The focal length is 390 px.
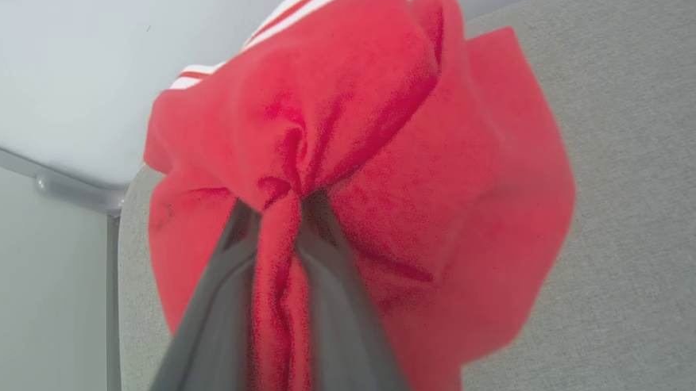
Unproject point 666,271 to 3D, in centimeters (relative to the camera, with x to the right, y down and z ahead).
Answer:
(21.6, 5.1, 28.9)

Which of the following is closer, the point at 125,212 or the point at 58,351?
the point at 125,212

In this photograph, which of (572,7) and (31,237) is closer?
(572,7)

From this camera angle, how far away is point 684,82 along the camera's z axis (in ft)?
1.072

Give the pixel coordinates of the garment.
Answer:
(365, 148)

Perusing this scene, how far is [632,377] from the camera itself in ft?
0.909

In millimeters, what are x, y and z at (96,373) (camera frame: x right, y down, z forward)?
(-406, 291, 603)

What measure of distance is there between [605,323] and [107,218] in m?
0.804

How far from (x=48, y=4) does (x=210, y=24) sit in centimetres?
17.7

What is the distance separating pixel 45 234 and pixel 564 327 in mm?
711

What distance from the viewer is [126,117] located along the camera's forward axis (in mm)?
562

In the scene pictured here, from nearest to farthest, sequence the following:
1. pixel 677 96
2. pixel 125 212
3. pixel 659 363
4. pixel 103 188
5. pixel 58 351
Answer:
pixel 659 363 < pixel 677 96 < pixel 125 212 < pixel 58 351 < pixel 103 188

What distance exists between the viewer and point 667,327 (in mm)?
280

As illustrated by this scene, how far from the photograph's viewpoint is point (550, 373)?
0.286 metres

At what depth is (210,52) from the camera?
49.5 centimetres

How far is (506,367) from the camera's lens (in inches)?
11.48

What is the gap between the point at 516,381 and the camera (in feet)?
0.947

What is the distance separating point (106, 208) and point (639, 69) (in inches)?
33.35
